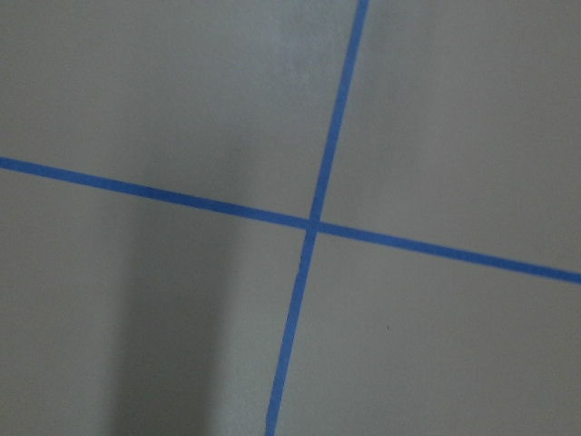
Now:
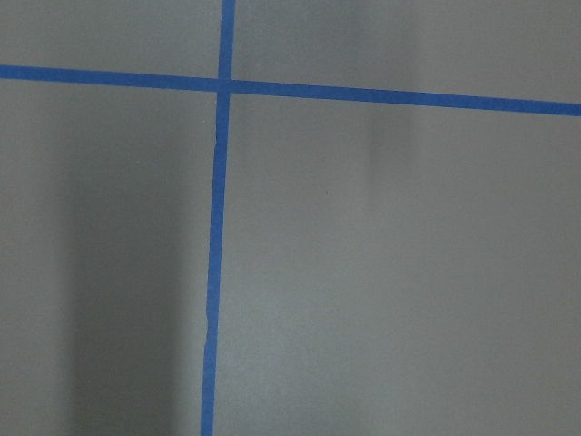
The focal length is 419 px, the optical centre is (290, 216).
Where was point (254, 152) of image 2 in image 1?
[330, 284]
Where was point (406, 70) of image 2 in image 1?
[468, 233]
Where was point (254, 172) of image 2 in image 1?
[327, 302]
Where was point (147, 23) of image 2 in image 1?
[258, 165]
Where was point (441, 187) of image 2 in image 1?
[488, 338]
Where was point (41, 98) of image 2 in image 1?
[158, 214]
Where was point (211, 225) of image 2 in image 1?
[283, 344]
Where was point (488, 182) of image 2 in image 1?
[530, 339]
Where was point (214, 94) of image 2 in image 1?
[303, 230]
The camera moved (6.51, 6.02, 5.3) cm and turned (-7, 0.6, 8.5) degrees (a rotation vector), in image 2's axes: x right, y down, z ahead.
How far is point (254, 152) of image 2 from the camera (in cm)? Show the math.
Same point in image 1: (330, 284)
Lens distortion: small
Without the rotation = (330, 284) rotated by (7, -0.6, -8.5) degrees = (331, 226)
Disparity in x = 331 - 254 = 77 px
Pixels from centre = 331 - 290 = 41 px
Depth = (focal length * move right - pixels from centre * move ahead) / disparity = (419 * 6.51 - 41 * 5.3) / 77 = (2727.69 - 217.3) / 77 = 2510.39 / 77 = 32.6 cm
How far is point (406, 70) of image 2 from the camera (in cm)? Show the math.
Same point in image 1: (468, 233)
Lens distortion: small
Without the rotation = (468, 233) rotated by (7, -0.6, -8.5) degrees = (461, 156)
Disparity in y = 156 - 70 = 86 px
Pixels from centre = 156 - 216 = -60 px
Depth = (focal length * move down - pixels from centre * move ahead) / disparity = (419 * 6.02 - (-60) * 5.3) / 86 = (2522.38 - (-318)) / 86 = 2840.38 / 86 = 33.0 cm
